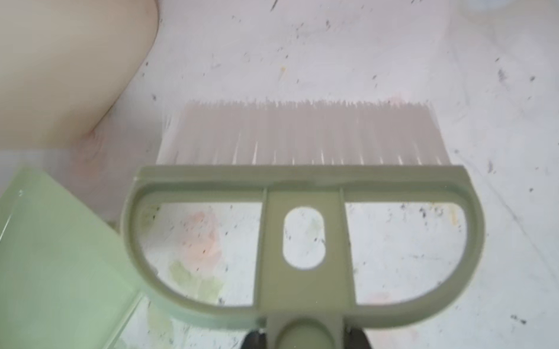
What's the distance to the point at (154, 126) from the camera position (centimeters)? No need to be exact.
Looks like 36 cm.
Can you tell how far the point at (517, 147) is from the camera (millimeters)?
Around 236 mm.
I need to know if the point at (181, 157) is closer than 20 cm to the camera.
yes
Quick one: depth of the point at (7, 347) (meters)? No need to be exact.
0.27 m from the camera.
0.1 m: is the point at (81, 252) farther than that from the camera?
yes
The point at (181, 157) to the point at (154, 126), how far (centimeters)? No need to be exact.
Straight line: 26 cm.
